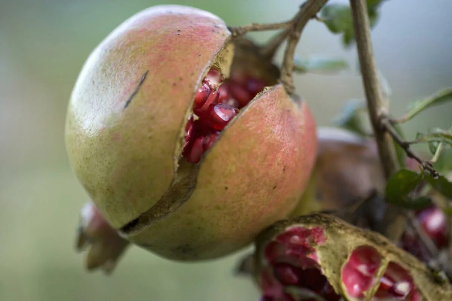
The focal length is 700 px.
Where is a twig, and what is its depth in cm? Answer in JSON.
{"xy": [259, 27], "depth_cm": 24.7}
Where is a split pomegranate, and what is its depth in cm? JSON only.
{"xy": [187, 135], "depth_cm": 22.2}
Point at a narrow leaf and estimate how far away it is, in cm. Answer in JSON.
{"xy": [320, 65], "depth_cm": 29.2}
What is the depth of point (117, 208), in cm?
22.6
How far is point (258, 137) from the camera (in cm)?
22.0
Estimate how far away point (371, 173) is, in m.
0.30
